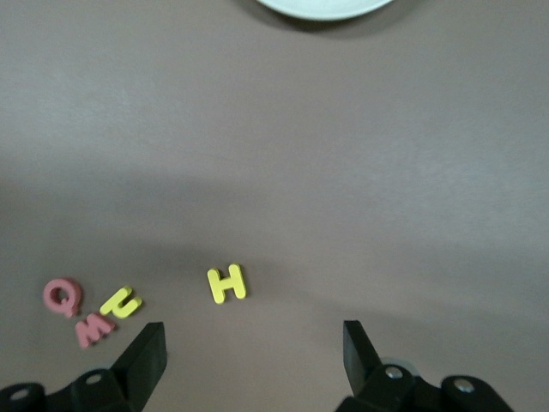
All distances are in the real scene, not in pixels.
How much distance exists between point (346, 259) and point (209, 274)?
0.124 meters

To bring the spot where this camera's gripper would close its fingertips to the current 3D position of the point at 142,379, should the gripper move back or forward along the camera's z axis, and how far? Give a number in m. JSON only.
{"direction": "back", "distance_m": 0.039}

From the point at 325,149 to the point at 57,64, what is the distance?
0.258 metres

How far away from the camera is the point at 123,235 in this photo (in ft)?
1.016

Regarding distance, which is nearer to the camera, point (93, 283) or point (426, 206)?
point (426, 206)

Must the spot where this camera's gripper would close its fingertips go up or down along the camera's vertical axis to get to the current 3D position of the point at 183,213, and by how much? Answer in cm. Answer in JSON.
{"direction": "up", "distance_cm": 5.4}

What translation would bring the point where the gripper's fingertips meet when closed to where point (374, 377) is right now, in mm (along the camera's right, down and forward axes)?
(42, -5, -58)

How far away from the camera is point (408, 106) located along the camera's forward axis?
285mm

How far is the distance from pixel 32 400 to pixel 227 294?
0.703 feet

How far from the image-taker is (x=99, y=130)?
30.5cm

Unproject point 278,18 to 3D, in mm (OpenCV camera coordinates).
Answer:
(2, -165, 287)

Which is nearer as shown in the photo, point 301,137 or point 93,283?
point 301,137

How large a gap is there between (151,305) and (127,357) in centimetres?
20.8

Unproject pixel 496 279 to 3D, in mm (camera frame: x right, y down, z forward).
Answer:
(193, 63, 289)

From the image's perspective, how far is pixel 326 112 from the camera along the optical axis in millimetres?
290

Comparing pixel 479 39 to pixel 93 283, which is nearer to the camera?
pixel 479 39

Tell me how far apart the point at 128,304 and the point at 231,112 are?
200 mm

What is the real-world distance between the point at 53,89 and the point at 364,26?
0.942 ft

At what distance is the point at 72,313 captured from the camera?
0.310 meters

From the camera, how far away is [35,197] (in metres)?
0.313

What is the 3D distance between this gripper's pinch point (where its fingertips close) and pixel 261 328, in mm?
153

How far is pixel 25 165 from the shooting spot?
31.2 cm

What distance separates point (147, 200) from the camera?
0.306m

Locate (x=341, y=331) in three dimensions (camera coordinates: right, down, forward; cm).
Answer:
(6.0, 11.3, 30.2)

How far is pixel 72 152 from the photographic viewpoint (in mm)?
308
